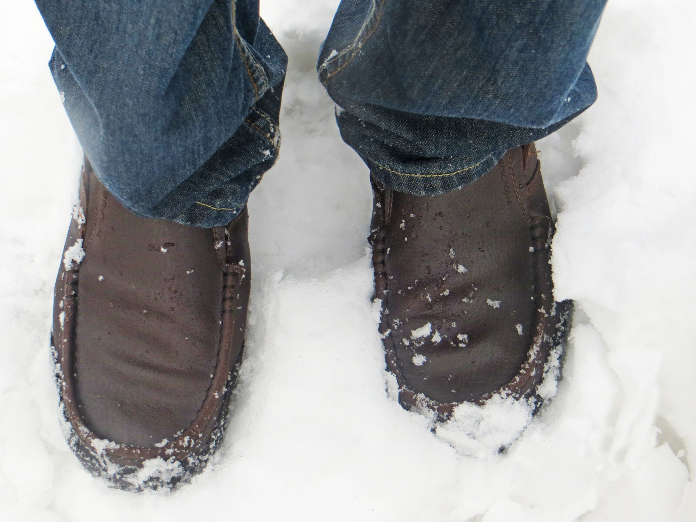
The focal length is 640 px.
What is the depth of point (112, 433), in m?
0.36
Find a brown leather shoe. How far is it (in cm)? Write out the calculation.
Pixel: (147, 339)
Endpoints: (147, 220), (147, 487)
Apparent size = 487 - 220 = 267 px
Physical size ≈ 15.0 cm
Depth = focal length × physical size / apparent size = 640 × 15.0 / 267 = 36.0 cm
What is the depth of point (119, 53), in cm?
25.4
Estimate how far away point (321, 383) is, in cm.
40.5
